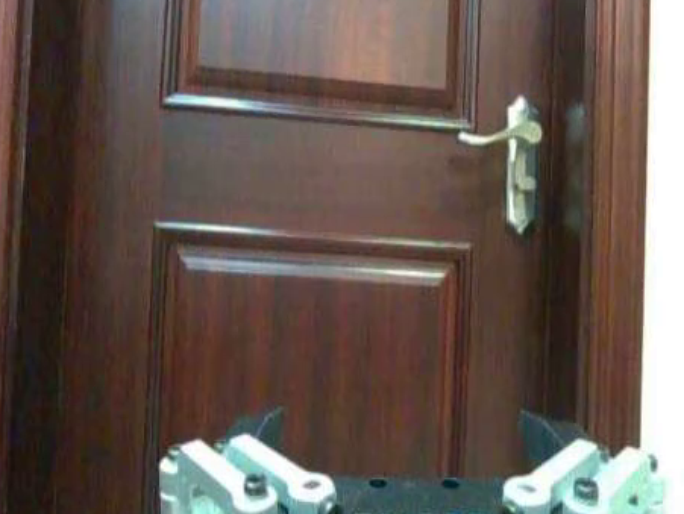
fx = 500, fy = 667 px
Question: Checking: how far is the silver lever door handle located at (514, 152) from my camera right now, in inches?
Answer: 27.1

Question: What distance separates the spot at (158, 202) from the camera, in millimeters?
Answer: 699

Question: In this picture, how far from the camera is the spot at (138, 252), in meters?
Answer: 0.696

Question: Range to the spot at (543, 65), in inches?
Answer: 27.9

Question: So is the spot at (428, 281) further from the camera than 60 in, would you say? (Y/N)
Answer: N.

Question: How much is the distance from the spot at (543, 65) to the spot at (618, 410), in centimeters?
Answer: 37.8

